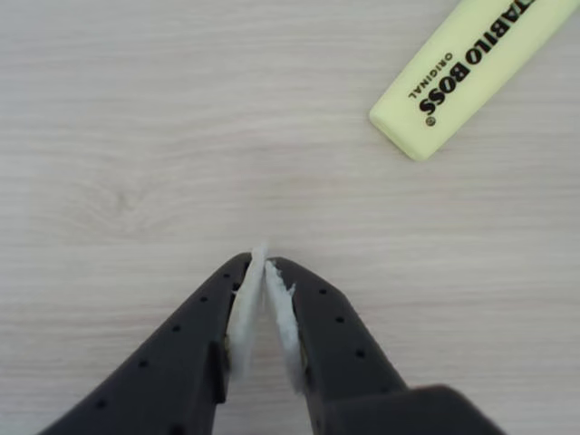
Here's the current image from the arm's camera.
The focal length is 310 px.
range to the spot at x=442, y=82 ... 10.8 cm
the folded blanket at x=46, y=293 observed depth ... Can't see any folded blanket
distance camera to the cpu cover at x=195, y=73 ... Can't see any cpu cover
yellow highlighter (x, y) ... x=463, y=68
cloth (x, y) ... Not in frame
